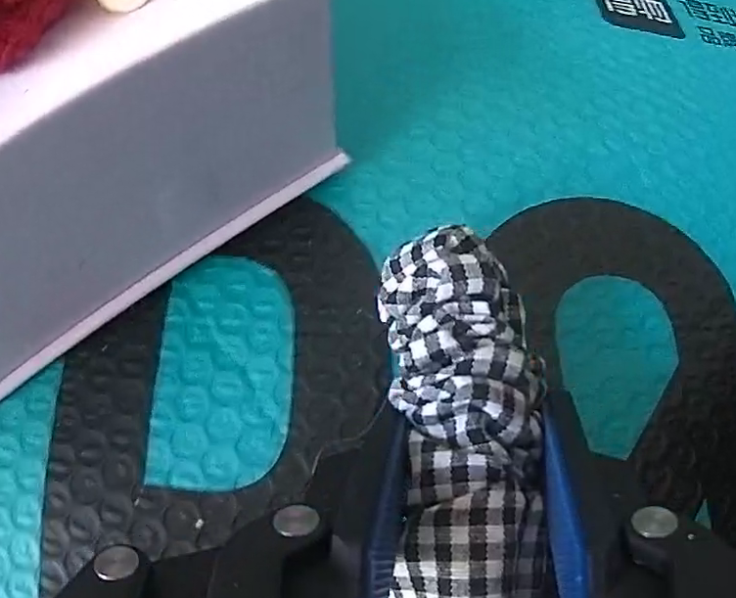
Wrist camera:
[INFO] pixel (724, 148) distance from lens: 17.7 cm
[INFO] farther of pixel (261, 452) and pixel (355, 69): pixel (355, 69)
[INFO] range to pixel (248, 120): 12.5 cm
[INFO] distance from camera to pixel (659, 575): 6.9 cm
